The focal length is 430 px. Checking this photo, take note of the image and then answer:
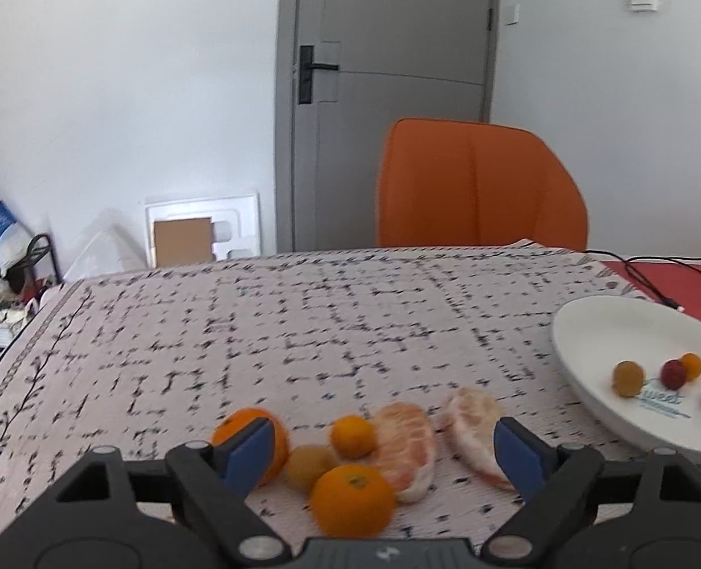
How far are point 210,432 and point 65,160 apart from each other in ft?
5.583

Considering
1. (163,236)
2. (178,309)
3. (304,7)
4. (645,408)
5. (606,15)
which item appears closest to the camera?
(645,408)

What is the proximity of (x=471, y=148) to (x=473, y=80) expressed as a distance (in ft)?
3.358

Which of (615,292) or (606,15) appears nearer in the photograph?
(615,292)

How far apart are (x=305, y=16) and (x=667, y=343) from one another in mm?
1580

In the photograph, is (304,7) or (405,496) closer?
(405,496)

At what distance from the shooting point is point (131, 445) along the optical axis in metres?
0.216

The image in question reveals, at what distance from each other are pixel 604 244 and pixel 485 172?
0.558 m

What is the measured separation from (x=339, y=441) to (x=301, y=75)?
153.6 cm

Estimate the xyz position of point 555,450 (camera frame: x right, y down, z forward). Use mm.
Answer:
(56, 45, 100)

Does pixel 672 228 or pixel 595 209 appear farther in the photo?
pixel 595 209

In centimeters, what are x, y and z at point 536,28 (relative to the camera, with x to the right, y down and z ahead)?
(64.9, -96.3, 123.8)

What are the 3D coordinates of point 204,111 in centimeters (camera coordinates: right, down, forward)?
(-56.3, -66.3, 145.8)

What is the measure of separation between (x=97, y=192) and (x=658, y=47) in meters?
1.952

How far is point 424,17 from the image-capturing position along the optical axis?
56.66 inches

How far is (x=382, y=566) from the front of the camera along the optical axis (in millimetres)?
52

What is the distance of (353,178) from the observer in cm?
167.0

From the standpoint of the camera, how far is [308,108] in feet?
5.004

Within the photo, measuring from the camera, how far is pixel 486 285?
42.0 centimetres

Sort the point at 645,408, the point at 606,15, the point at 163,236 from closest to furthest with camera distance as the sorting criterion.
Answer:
the point at 645,408, the point at 606,15, the point at 163,236

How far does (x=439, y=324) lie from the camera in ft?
1.145

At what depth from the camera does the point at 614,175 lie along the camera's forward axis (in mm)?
1007

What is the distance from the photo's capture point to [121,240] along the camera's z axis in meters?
1.477
